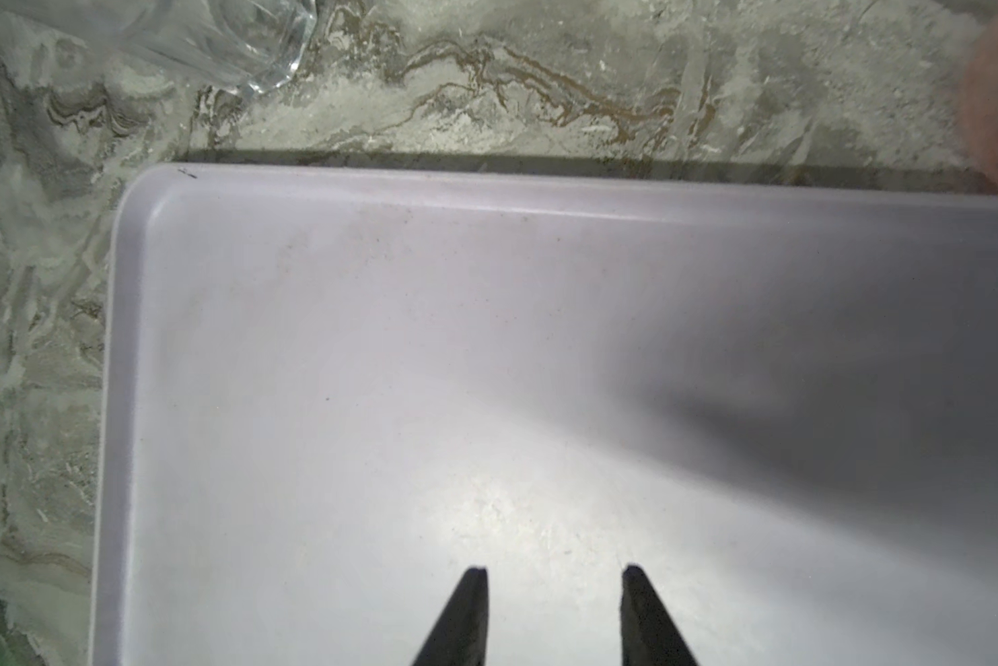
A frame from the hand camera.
Seen from the wrist camera, the tray at x=349, y=362 is offset from the fingertips by 87mm left.
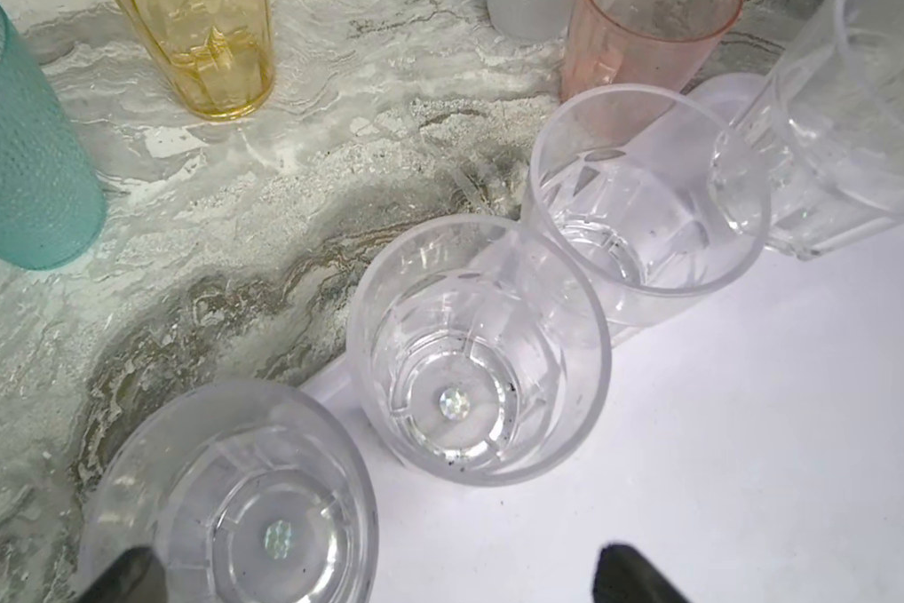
Seen from the wrist camera, the tray at x=833, y=476 is offset from the fingertips by 190mm right.
